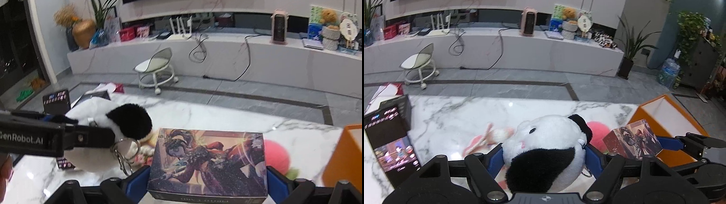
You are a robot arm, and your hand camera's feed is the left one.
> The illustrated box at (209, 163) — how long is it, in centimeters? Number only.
7.5
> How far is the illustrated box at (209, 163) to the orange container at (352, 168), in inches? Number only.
8.4
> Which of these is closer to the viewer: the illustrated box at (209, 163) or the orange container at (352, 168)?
illustrated box
